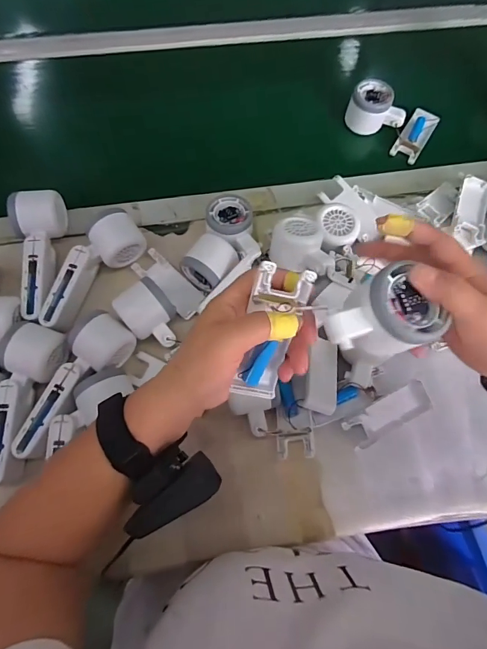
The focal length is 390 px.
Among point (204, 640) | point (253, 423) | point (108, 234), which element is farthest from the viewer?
point (108, 234)

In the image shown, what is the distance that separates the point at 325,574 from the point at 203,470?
121mm

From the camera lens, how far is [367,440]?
0.43m

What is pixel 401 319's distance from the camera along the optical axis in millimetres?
263

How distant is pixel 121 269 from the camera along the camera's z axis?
50.0cm

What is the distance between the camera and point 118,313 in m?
0.44

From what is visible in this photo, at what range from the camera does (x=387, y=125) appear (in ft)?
1.93

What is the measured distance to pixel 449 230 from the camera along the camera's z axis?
0.49 meters

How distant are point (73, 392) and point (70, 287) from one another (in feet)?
0.41

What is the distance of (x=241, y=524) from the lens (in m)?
0.41

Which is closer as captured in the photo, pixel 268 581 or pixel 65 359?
pixel 268 581

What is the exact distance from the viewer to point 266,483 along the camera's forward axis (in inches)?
16.77

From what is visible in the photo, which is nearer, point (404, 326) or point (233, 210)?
point (404, 326)

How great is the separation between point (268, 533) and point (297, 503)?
43 millimetres

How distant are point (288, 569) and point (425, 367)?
0.27 m

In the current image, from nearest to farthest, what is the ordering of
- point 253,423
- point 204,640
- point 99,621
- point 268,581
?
point 204,640, point 268,581, point 253,423, point 99,621

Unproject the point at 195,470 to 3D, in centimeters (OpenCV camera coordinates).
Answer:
(-3.4, 10.3, 27.7)

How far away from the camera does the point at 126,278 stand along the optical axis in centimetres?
50.1

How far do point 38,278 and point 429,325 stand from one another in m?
0.41

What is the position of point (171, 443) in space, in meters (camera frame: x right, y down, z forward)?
(-0.055, 0.091, 0.299)

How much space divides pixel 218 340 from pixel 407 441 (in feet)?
0.95

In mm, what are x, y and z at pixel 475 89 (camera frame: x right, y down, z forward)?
(394, -399, 666)

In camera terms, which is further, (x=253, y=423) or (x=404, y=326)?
(x=253, y=423)
